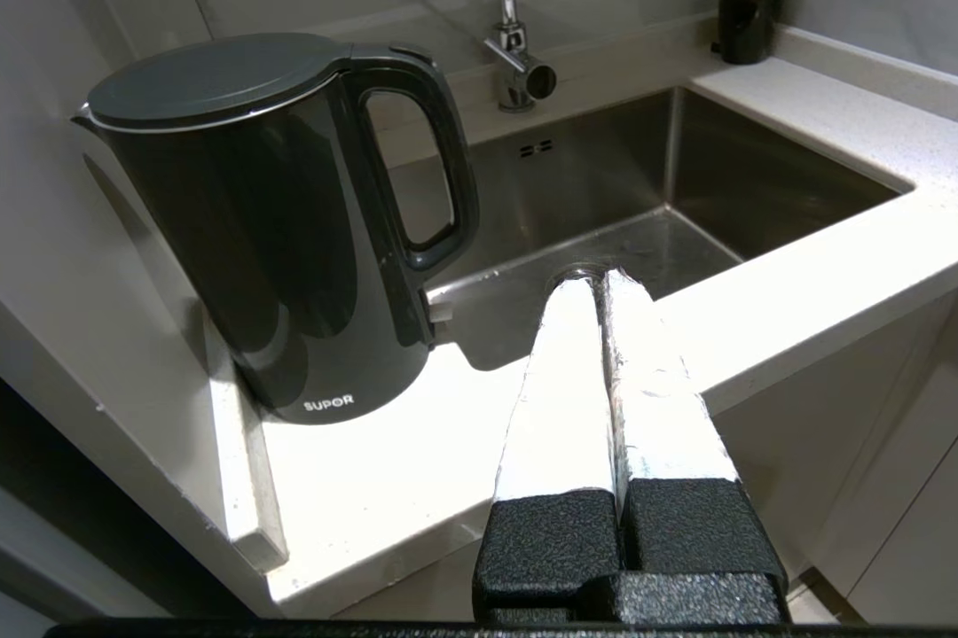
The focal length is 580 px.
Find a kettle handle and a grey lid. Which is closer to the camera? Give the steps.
Kettle handle: pixel (391, 69), depth ≈ 31.8 cm
Grey lid: pixel (202, 82), depth ≈ 28.9 cm
Compare the depths: 28.9 < 31.8
Closer: grey lid
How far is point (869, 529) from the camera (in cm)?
86.2
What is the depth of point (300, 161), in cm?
29.9
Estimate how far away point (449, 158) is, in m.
0.358
